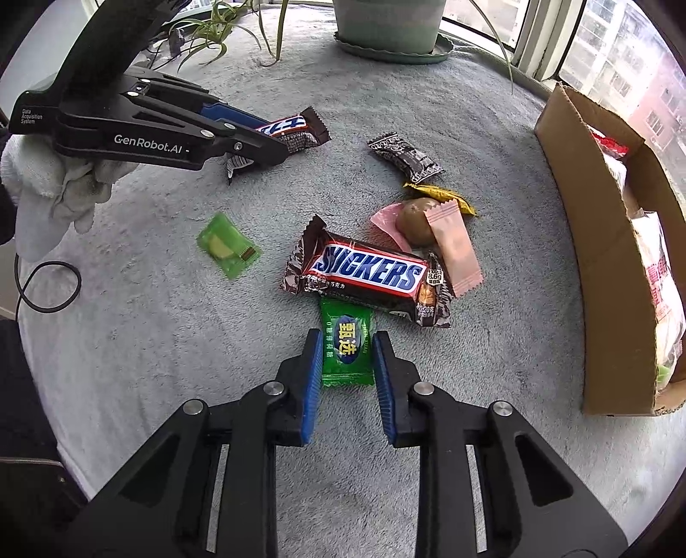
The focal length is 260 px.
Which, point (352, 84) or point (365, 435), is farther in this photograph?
point (352, 84)

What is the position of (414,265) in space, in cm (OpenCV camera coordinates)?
(3.2, -0.3, 11.9)

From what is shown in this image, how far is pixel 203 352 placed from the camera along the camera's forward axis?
126mm

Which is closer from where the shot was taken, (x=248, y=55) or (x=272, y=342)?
(x=272, y=342)

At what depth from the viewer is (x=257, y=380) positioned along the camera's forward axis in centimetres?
12.1

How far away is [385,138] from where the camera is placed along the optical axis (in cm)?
16.8

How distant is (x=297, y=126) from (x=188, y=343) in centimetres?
15.1

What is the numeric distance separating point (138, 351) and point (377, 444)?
15.3 cm

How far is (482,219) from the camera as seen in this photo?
14.7 cm

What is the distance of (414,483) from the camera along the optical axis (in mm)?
98

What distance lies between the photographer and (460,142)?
0.561ft

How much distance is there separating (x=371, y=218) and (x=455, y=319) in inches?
2.75

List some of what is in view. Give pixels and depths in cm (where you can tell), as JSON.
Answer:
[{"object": "bar", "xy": [296, 128], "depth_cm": 15.5}, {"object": "yellow candy", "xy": [441, 195], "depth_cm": 13.2}, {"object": "green candy", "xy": [346, 350], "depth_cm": 11.8}, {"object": "pink-wrapped brown snack", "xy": [428, 231], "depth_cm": 12.9}, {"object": "black cable", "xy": [46, 285]}, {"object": "cardboard box", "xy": [600, 257]}]

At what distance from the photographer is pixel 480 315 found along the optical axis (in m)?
0.127

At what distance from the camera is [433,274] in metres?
0.123

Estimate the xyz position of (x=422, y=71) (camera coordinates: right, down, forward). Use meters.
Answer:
(0.083, -0.214, 0.214)

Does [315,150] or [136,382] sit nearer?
[136,382]

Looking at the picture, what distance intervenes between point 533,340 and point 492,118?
0.629 feet
